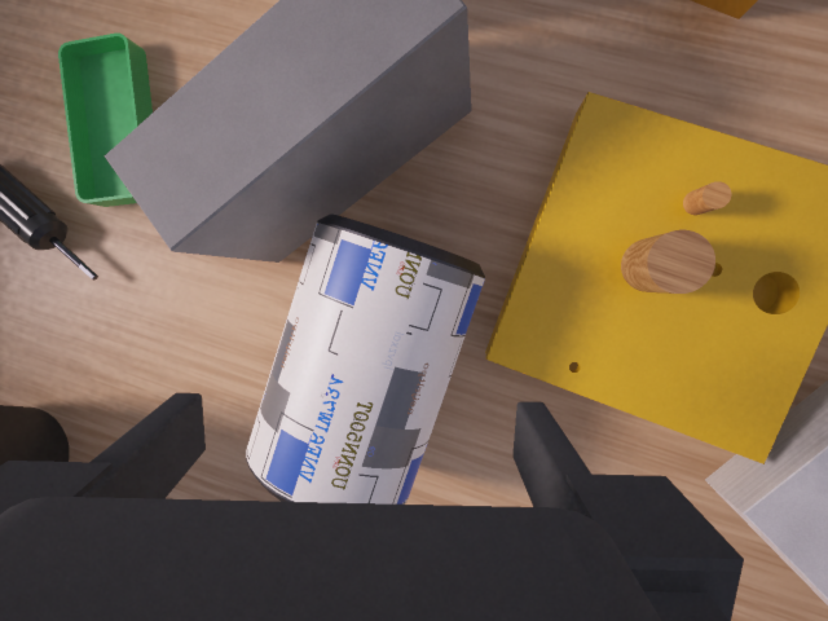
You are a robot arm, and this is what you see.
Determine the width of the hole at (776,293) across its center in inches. approximately 0.7in
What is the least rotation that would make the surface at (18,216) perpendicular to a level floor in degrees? approximately 82°
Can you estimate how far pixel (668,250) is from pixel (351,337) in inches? approximately 4.6in
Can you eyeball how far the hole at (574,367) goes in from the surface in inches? approximately 0.2in
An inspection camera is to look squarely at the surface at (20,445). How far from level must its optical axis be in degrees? approximately 11°
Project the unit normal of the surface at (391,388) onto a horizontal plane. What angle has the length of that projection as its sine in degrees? approximately 29°
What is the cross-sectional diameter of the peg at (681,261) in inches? approximately 0.9in
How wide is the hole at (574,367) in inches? approximately 0.2in
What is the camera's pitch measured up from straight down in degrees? approximately 8°
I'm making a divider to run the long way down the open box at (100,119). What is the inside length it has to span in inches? approximately 3.1in
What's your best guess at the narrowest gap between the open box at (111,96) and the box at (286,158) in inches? approximately 1.7in
